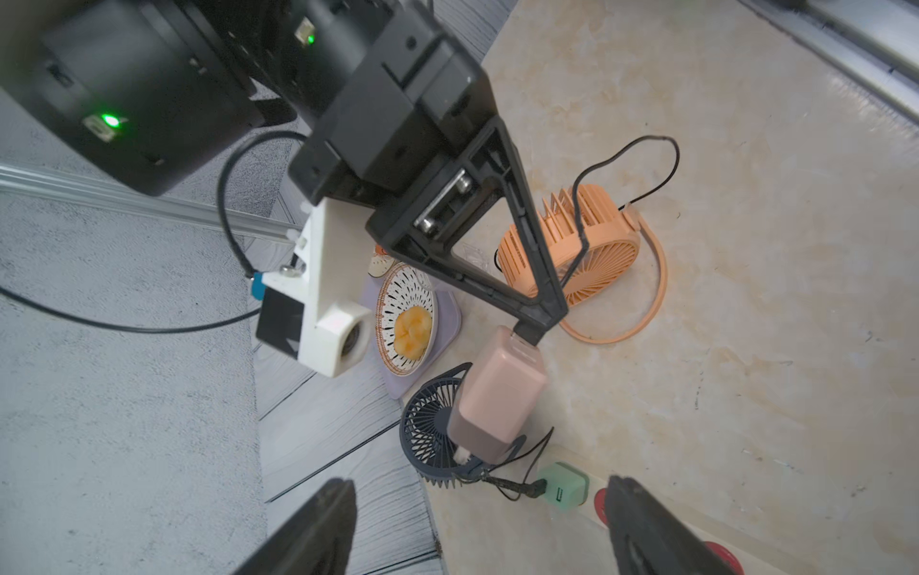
Which way should the gripper move sideways to line up with the orange fan at (610, 226), left or right?
right
which direction does the power strip at (764, 556) need to go to line up with the gripper, right or left as seen in the picture?
left
